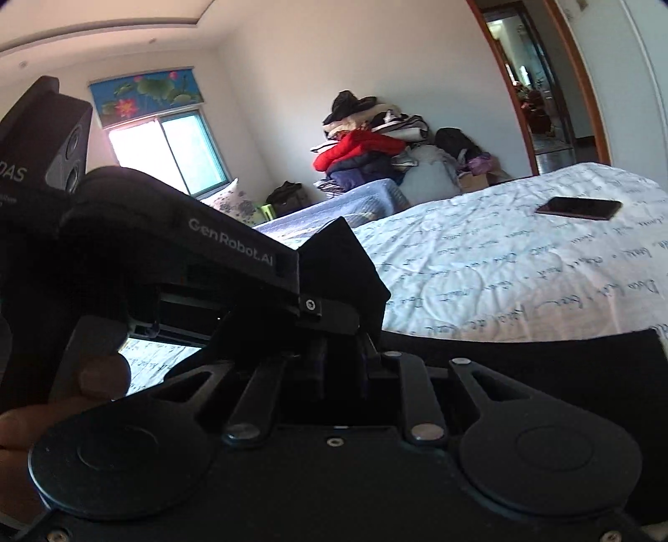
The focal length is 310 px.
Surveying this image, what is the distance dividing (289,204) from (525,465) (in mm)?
3225

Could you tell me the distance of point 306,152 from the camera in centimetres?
307.0

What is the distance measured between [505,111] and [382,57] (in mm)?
1159

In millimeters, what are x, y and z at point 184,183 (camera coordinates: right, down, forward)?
(-1418, -818, 2569)

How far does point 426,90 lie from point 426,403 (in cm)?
280.4

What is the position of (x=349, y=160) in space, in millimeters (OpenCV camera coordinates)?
(93, -795, 2144)

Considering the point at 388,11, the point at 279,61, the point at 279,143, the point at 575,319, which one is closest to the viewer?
the point at 575,319

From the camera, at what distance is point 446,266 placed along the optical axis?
0.449 meters

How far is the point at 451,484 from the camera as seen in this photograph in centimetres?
4.2

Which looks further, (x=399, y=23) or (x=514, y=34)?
(x=514, y=34)

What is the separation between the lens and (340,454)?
5.1 cm

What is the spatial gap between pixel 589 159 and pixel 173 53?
4826 millimetres

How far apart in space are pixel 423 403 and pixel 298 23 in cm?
341.0

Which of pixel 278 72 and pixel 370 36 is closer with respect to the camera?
pixel 370 36

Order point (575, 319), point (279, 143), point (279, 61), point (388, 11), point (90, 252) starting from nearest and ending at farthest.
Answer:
1. point (90, 252)
2. point (575, 319)
3. point (388, 11)
4. point (279, 61)
5. point (279, 143)

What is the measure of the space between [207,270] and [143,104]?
10.485ft

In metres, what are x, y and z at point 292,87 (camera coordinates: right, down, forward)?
(-0.448, -1.878, 2.760)

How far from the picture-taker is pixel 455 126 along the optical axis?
2319mm

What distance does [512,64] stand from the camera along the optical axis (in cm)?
319.2

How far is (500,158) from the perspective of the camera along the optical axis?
2272mm

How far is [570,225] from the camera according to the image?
372mm

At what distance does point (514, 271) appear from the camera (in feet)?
1.152
